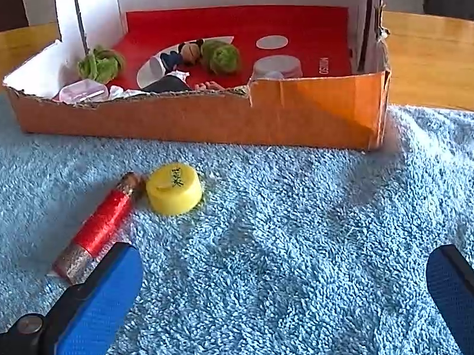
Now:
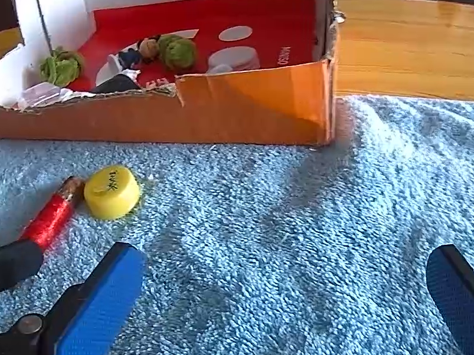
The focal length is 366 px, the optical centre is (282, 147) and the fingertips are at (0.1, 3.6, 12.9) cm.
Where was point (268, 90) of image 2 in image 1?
[332, 97]
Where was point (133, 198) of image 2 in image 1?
[197, 195]
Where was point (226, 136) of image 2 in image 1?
[281, 138]
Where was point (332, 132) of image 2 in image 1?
[381, 138]
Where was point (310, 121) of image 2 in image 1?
[365, 127]
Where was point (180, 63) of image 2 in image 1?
[225, 68]
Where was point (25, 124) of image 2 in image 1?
[68, 120]
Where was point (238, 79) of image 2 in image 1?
[306, 86]
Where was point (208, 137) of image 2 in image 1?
[263, 139]
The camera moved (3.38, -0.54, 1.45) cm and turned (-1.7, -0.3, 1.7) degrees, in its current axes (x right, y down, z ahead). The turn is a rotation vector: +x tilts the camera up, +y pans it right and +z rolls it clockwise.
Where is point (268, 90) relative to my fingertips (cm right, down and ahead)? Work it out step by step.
In image 1: (332, 97)
Lens distortion: small
Without the rotation = (332, 97) rotated by (1.7, 0.3, -1.7) degrees = (333, 84)
Disparity in x = 333 - 268 = 65 px
Pixels from centre = 333 - 282 = 51 px
Depth = (focal length * move right - pixels from centre * move ahead) / disparity = (366 * 3.38 - 51 * 1.45) / 65 = (1237.08 - 73.95) / 65 = 1163.13 / 65 = 17.9 cm
Right of the camera = (x - centre x) * depth / focal length = (268 - 282) * 17.9 / 366 = -0.7 cm
Down from the camera = (y - centre y) * depth / focal length = (90 - 147) * 17.9 / 366 = -2.8 cm
From the fingertips = (right, down, depth) - fingertips = (-0.7, -2.8, 17.9) - (0.1, 3.6, 12.9) = (-0.8, -6.4, 5.0) cm
Between the fingers? no
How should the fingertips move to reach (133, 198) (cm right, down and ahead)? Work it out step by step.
In image 1: (197, 195)
Lens distortion: too large to triangulate
Depth ~ 17.6 cm
Right of the camera ~ -7.7 cm
Down from the camera ~ 2.6 cm
From the fingertips = (right, down, depth) - fingertips = (-7.7, 2.6, 17.6) - (0.1, 3.6, 12.9) = (-7.8, -1.0, 4.7) cm
Between the fingers? no
